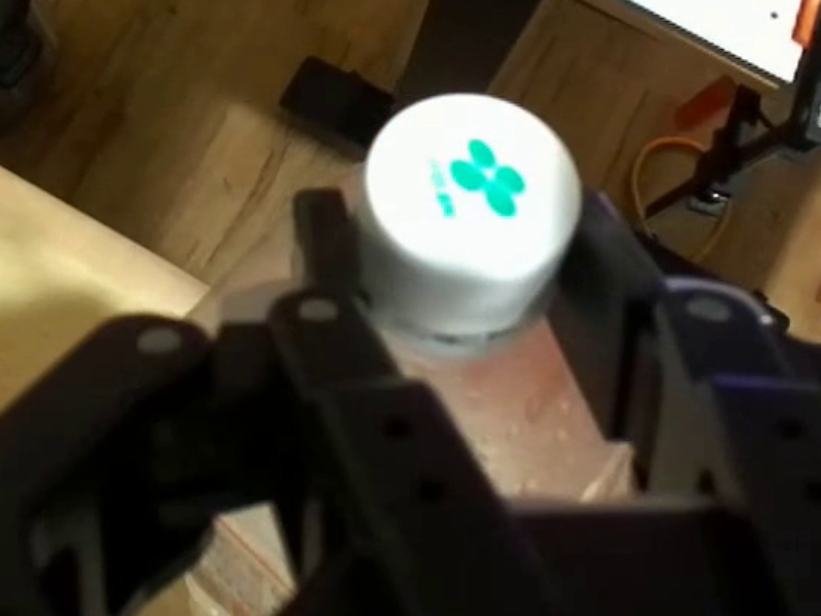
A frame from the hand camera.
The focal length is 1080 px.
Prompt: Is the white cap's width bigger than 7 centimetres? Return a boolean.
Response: false

